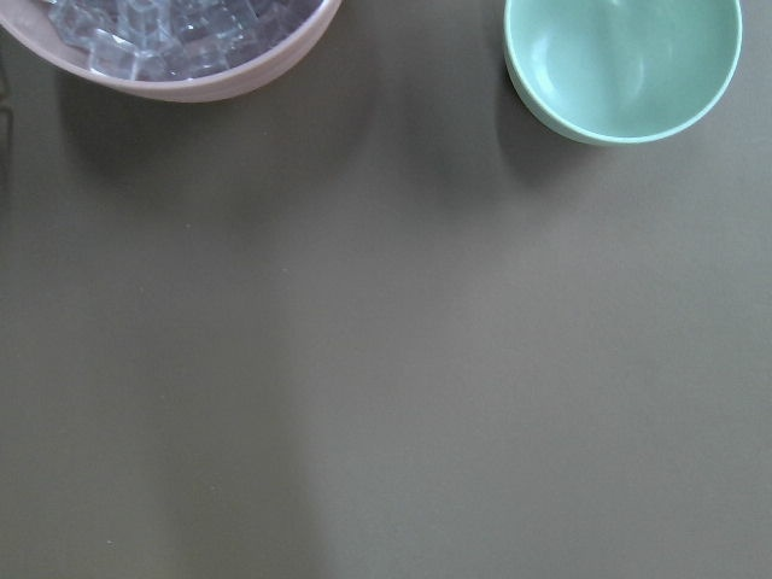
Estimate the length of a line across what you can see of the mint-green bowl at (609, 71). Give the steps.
True span: about 12.4 cm
Edge pixels: (509, 72), (732, 72)
Span in the image = 732 - 509 = 223 px
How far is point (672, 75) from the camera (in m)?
0.342
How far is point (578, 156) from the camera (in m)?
0.365
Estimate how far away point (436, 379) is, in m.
0.358
